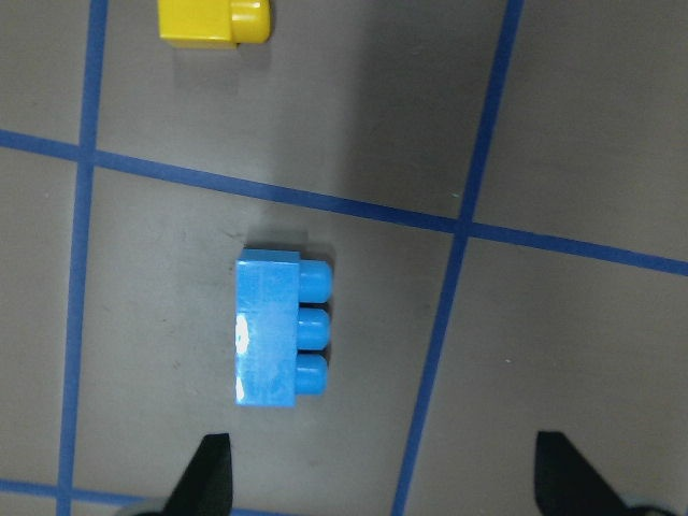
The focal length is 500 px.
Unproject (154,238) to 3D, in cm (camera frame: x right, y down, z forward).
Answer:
(-12.2, -1.4, 31.5)

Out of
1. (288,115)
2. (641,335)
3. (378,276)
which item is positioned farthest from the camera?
(641,335)

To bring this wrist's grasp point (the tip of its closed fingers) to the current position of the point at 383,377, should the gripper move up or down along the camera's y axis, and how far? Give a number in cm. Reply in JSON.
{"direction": "down", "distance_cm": 2.6}

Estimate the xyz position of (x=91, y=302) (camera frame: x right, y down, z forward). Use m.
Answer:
(-0.165, 0.027, 0.322)

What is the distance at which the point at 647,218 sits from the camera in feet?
1.110

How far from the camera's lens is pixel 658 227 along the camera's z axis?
341 millimetres

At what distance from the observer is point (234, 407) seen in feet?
1.145

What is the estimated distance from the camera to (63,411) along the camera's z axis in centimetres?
33.8

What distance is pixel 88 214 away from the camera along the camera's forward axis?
0.308 metres

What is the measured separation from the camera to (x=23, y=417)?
337mm

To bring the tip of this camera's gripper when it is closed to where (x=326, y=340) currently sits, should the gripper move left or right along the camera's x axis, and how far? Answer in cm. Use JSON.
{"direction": "left", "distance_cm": 2.5}

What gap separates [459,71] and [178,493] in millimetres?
278

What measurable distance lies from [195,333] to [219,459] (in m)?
0.212

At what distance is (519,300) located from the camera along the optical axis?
1.134 ft

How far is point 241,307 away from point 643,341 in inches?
11.30

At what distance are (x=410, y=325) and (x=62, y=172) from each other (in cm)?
24.0

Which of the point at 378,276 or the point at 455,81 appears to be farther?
the point at 378,276

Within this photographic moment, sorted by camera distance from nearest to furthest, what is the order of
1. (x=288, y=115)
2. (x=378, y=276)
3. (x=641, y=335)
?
(x=288, y=115) → (x=378, y=276) → (x=641, y=335)

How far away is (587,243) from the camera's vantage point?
339 mm

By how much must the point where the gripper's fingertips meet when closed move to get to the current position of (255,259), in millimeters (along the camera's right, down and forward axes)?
(-67, -58, 135)

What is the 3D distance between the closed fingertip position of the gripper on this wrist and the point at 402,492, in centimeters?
24.8

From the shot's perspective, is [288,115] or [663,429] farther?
[663,429]

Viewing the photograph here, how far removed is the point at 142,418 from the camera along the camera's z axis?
0.344 meters

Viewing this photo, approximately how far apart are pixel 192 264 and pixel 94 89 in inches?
4.63

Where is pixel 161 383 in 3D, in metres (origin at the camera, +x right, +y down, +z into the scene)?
(-0.126, 0.084, 0.339)

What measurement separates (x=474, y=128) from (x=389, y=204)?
71 millimetres

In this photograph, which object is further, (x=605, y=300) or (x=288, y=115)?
(x=605, y=300)
